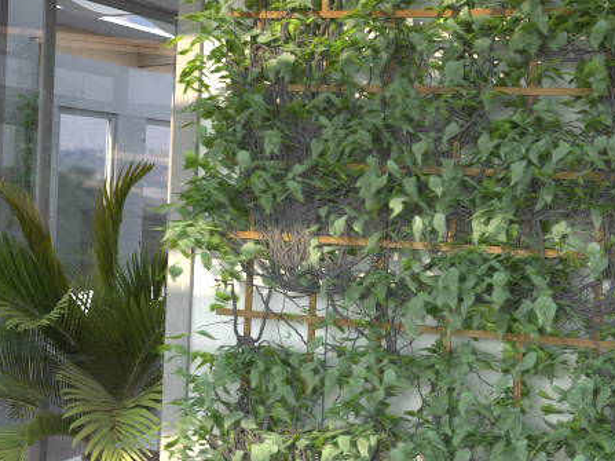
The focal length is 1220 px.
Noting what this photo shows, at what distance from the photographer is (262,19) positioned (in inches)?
137

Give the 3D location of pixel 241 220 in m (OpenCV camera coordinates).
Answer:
(-0.19, -0.03, 3.52)

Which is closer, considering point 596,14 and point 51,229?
point 596,14

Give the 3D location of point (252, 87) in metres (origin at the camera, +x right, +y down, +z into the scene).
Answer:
(-0.16, -0.41, 3.49)

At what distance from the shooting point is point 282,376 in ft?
11.1

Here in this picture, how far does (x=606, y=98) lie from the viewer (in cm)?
310

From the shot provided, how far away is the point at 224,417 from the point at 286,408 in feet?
0.62

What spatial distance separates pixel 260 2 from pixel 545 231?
40.9 inches

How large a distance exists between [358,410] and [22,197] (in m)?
1.37

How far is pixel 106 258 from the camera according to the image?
12.7 ft

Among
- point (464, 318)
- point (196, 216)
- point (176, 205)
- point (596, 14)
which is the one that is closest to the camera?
point (596, 14)

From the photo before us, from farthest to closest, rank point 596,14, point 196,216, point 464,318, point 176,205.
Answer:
point 176,205 > point 196,216 > point 464,318 > point 596,14

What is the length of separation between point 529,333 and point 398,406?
527mm

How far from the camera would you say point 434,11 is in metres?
3.27

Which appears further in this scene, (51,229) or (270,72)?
(51,229)

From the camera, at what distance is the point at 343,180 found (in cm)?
340

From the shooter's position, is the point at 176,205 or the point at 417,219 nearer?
the point at 417,219

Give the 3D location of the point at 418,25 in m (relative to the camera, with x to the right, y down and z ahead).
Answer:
(0.32, -0.58, 3.44)

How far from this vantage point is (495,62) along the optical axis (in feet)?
11.0

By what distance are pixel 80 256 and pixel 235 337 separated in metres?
0.61

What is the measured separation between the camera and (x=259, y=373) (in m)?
3.48

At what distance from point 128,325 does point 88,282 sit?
0.65 ft

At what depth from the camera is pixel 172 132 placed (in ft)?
12.4
